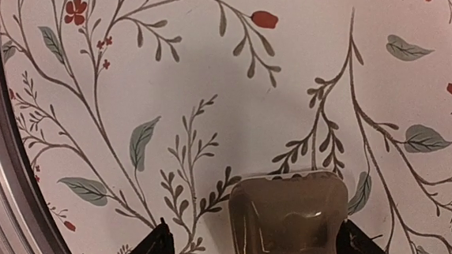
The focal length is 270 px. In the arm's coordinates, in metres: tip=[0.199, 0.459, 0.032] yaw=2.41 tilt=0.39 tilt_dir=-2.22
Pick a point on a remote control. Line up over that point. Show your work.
Remote control: at (288, 227)
Where the gripper would land: (254, 235)
Gap right in the image ~ 0.014 m
Gap up in the image ~ 0.004 m
Image right, in the arm's axes = (cos(yaw), sin(yaw)) = (cos(2.41), sin(2.41)) = (-0.744, 0.668)
Image up, in the arm's axes = (-sin(yaw), cos(yaw)) = (-0.668, -0.744)
Move = gap right * image right + gap up * image up = 0.014 * (-0.744, 0.668) + 0.004 * (-0.668, -0.744) = (-0.013, 0.006) m
Target = tip + move = (0.199, 0.459) + (-0.013, 0.006) = (0.186, 0.465) m
Distance to move = sqrt((-0.013)**2 + 0.006**2) = 0.014 m
Lined up already (within 0.02 m)? 0.014 < 0.02, so yes
